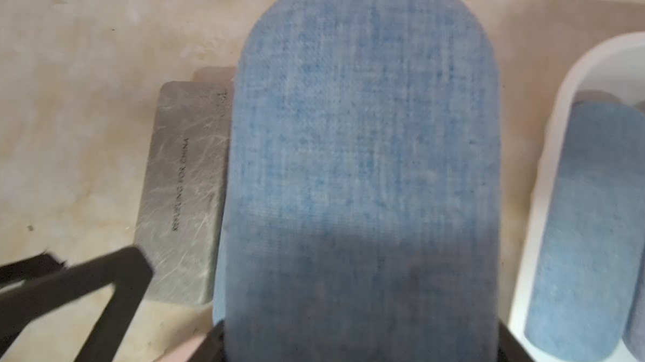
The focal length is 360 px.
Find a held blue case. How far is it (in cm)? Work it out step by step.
Position in the image: (364, 159)
Endpoints: (223, 223), (498, 227)
Size in the image = √((498 - 223)² + (227 - 223)²) = 275 px
Actual size ≈ 6.1 cm
Depth = focal length × actual size / size in the image = 360 × 6.1 / 275 = 8.0 cm
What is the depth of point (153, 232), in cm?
28.1
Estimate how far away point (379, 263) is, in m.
0.077
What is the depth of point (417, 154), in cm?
7.9
